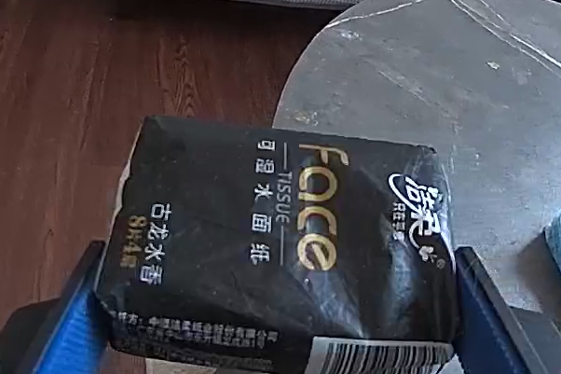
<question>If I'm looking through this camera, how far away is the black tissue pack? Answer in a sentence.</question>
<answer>From the look of it, the black tissue pack is 4.2 in from the camera.</answer>
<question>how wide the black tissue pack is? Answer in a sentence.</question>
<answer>To fit around the black tissue pack, the fingers should spread 2.7 in.</answer>
